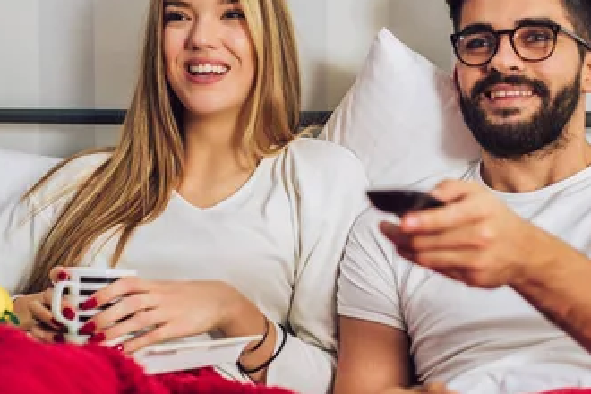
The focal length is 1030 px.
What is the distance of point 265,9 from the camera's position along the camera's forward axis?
1733mm

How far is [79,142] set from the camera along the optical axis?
209 centimetres

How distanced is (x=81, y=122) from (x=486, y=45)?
0.85m

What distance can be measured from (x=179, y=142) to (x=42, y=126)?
48 centimetres

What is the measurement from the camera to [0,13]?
211cm

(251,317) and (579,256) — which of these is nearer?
(579,256)

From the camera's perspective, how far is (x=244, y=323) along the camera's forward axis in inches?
59.4

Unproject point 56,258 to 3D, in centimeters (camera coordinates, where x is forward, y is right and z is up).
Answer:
(170, -39, -10)

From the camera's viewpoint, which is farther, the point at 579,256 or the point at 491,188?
the point at 491,188

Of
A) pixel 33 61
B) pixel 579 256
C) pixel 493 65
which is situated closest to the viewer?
pixel 579 256

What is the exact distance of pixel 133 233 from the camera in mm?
1679

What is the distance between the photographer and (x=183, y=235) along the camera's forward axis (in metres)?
1.67

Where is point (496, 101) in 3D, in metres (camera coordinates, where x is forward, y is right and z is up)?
(1.52, 0.30, 0.14)

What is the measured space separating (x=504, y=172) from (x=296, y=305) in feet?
1.27

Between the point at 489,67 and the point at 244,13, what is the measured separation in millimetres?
439

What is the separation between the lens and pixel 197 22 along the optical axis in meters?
1.72

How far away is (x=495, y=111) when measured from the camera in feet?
4.99

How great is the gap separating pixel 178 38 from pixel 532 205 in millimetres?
652

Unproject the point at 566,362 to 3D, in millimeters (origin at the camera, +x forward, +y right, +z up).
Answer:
(1388, 365, -222)

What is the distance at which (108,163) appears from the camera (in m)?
1.78

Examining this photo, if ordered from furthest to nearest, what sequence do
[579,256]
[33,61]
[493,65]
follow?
[33,61]
[493,65]
[579,256]

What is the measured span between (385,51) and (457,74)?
0.18 m
